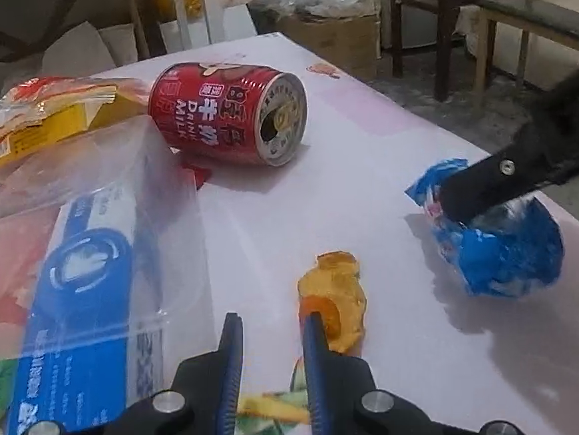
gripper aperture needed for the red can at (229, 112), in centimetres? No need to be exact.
about 6 centimetres
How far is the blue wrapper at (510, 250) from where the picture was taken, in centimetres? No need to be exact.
about 14 centimetres
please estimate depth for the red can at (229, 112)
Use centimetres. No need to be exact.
about 23 centimetres
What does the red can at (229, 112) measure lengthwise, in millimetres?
about 107 millimetres
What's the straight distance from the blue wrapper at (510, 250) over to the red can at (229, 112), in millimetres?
about 167 millimetres
